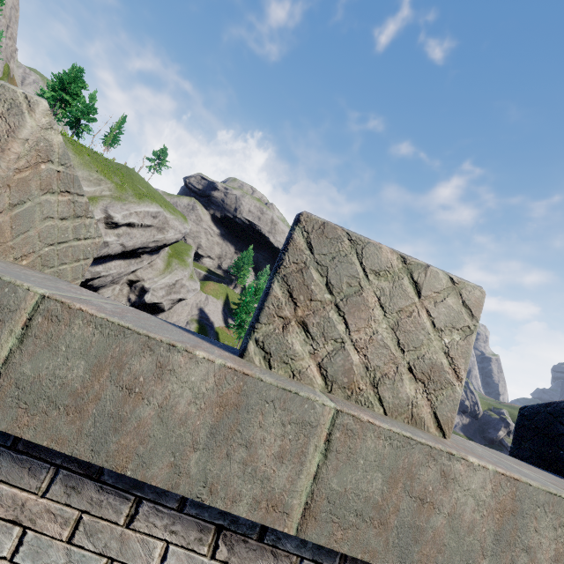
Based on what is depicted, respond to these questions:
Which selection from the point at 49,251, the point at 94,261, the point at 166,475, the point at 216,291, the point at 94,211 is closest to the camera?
the point at 166,475

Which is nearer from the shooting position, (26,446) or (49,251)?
(26,446)

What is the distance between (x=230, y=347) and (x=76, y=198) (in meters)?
1.68

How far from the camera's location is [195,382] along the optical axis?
1.20m

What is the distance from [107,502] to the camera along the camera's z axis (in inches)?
46.6

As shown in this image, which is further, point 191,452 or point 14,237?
point 14,237

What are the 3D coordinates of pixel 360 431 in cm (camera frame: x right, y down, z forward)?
(35, 66, 125)

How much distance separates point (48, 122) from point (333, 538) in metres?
2.70

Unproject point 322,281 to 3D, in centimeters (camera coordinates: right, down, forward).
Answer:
(25, 0, 171)

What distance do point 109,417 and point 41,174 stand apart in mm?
1671

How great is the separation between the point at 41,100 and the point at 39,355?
155 centimetres

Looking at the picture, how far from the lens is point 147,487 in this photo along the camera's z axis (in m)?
1.21

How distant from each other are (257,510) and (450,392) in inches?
50.1

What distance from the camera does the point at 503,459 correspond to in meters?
1.81

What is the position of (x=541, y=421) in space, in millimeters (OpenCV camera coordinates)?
(2543, 1369, 2764)

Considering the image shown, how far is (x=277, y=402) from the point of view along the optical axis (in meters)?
1.23

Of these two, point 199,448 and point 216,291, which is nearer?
point 199,448

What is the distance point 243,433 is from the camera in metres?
1.19

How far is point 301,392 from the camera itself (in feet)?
4.14

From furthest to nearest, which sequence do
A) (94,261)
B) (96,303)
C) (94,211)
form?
(94,261)
(94,211)
(96,303)

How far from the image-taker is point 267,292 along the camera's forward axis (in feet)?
5.53

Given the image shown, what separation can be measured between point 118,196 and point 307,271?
3817 centimetres

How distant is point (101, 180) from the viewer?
3275 centimetres
